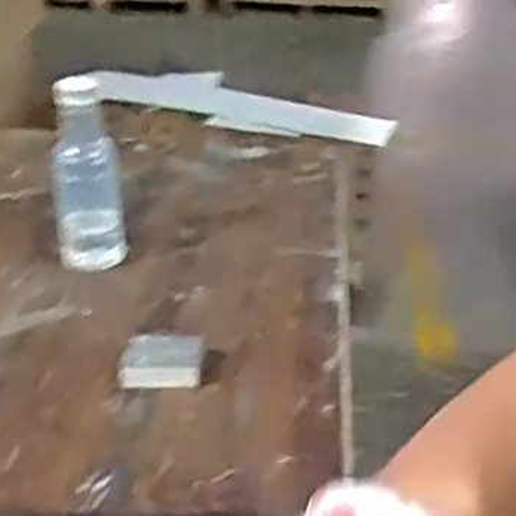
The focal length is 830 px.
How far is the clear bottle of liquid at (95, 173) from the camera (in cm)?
90.4
